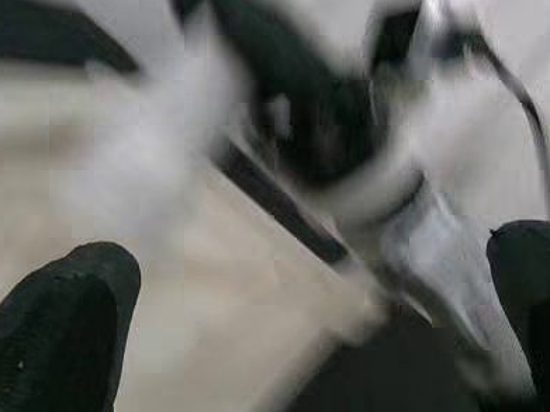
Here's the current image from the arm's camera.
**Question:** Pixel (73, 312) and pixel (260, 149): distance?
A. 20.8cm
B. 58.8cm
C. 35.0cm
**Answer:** A

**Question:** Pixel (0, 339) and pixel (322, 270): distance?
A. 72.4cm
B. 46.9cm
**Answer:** B

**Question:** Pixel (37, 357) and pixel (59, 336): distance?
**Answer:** 0.4cm

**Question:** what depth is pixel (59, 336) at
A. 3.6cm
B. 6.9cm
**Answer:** B

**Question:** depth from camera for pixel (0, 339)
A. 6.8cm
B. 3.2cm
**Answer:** A

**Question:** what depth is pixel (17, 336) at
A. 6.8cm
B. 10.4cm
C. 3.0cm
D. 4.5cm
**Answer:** A

